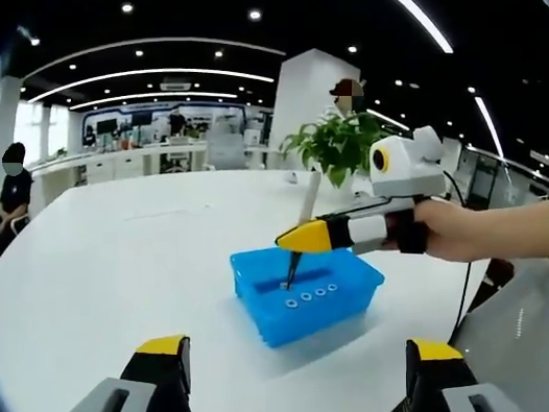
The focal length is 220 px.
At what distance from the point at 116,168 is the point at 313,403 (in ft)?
8.85

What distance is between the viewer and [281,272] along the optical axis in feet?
0.99

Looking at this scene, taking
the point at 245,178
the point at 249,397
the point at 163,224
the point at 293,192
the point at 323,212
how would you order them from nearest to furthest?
the point at 249,397
the point at 163,224
the point at 323,212
the point at 293,192
the point at 245,178

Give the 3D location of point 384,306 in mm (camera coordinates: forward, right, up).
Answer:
(262, 156, -141)

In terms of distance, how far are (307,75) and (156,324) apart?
11.240 feet

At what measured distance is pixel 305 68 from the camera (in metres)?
2.88

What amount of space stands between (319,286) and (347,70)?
12.105ft

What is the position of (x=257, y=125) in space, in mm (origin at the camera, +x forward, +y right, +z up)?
(4866, -427, 1867)

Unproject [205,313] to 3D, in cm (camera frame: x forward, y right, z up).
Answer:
(23.3, -8.7, -12.5)

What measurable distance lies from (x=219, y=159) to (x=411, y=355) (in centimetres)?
221.9

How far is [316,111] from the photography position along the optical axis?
2955mm

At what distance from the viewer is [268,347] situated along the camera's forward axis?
7.64 inches

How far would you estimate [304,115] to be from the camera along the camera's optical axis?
2.93 metres

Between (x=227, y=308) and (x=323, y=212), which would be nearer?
(x=227, y=308)

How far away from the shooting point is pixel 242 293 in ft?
0.78

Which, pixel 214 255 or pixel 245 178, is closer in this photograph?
pixel 214 255

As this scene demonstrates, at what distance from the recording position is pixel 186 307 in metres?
0.24

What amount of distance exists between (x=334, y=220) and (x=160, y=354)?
16.5 cm

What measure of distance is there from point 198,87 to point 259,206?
5.08 metres

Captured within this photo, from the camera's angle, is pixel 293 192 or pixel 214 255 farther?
pixel 293 192

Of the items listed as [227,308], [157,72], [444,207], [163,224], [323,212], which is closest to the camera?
[444,207]

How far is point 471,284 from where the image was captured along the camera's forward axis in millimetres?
305

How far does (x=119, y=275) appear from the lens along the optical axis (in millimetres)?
269
